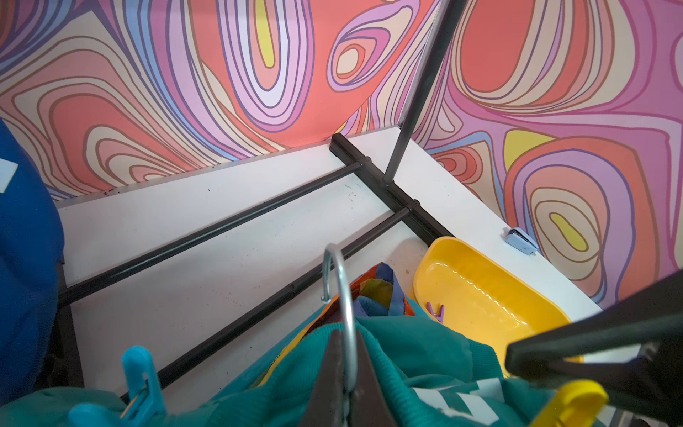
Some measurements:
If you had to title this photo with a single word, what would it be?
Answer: Laundry
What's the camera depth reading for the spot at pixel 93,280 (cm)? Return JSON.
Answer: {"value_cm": 31.6}
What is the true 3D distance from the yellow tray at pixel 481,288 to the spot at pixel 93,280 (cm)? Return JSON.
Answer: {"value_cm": 60.0}
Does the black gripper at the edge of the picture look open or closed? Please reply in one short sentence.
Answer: I can't tell for sure, because only part of the black gripper is clearly in view.
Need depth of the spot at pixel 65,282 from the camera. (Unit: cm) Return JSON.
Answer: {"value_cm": 33.4}
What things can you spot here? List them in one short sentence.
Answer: I can see colourful fabric, a metal hook, clothes pegs, a yellow plastic container, black bars and swirly patterned walls.
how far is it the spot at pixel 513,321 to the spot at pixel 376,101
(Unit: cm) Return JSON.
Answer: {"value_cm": 59.9}
